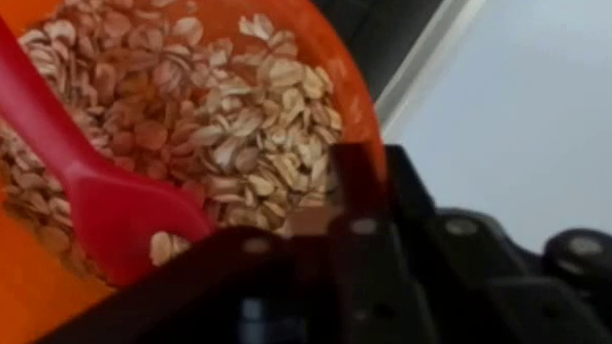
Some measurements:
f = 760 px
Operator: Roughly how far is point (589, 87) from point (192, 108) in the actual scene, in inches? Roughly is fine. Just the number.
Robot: 5
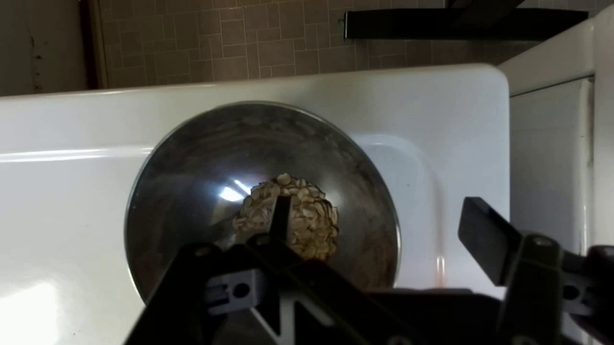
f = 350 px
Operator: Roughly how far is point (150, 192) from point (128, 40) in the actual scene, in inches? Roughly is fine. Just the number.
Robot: 46
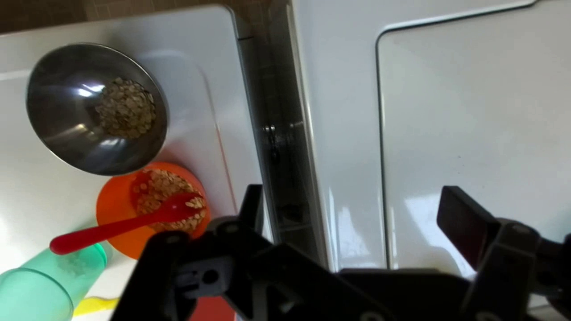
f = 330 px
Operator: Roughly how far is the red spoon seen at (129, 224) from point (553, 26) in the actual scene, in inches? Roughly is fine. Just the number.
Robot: 20
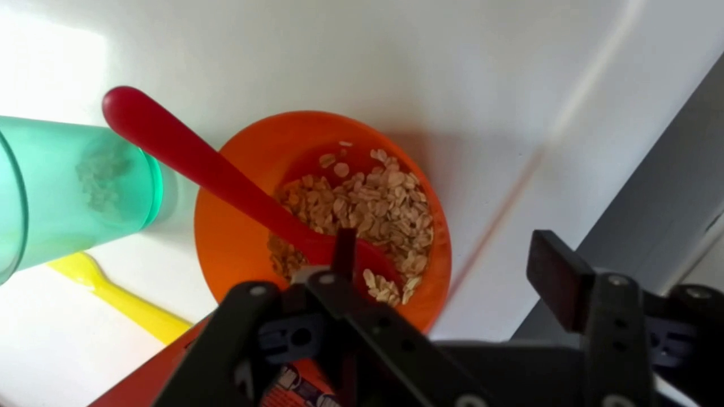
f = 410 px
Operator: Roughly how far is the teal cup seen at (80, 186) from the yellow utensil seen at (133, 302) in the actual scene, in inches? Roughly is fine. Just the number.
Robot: 4
